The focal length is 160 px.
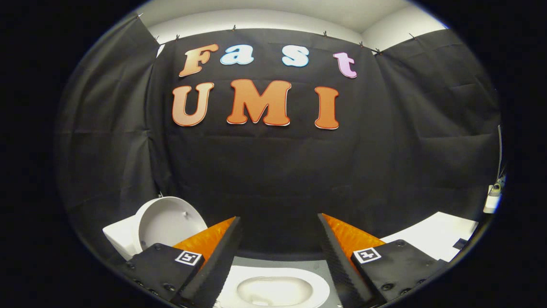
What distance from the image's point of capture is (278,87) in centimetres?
97.3

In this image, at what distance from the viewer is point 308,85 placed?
3.289 feet

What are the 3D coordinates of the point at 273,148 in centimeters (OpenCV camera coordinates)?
(0.3, -3.7, 96.3)

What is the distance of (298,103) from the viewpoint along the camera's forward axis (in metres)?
0.98

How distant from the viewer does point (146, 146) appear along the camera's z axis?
0.86 metres

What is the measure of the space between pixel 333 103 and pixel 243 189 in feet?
3.00

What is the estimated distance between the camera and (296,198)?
98.8 cm

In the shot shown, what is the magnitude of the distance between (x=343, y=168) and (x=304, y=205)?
382 mm

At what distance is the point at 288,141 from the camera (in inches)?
38.13

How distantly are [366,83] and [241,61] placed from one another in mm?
1047

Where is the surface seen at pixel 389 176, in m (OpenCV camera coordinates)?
(0.883, 0.194, 0.958)

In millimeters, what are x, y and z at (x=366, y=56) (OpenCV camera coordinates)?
(933, -1156, 1093)

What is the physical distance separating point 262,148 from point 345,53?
129.2 cm

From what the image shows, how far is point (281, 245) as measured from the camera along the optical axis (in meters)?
1.02

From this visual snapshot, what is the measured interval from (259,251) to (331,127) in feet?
4.00

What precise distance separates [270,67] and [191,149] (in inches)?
33.81

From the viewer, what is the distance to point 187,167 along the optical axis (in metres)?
0.97

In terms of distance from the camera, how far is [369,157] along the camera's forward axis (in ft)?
3.23
